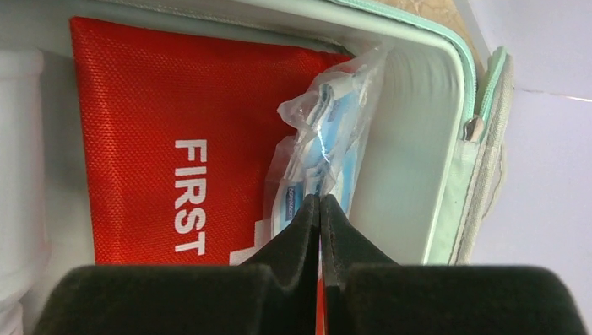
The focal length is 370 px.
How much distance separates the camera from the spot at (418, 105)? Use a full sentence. By my estimate, the spot at (418, 105) is 18.3 cm from the camera.
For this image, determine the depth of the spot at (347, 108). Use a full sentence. Along the camera's viewing axis, the spot at (347, 108) is 14.5 cm out.
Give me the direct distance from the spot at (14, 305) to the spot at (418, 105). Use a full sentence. Taking depth into account, the spot at (14, 305) and the spot at (418, 105) are 17.6 cm apart.
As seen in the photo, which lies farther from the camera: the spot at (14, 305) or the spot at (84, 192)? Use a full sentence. Comparing how far the spot at (14, 305) and the spot at (84, 192) are from the camera, the farther is the spot at (84, 192).
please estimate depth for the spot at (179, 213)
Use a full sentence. The range from the camera to the spot at (179, 213) is 15.0 cm.
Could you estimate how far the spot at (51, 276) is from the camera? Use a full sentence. From the viewpoint of this photo, the spot at (51, 276) is 13.9 cm away.
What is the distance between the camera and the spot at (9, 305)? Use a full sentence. The camera is separated from the spot at (9, 305) by 10.8 cm.
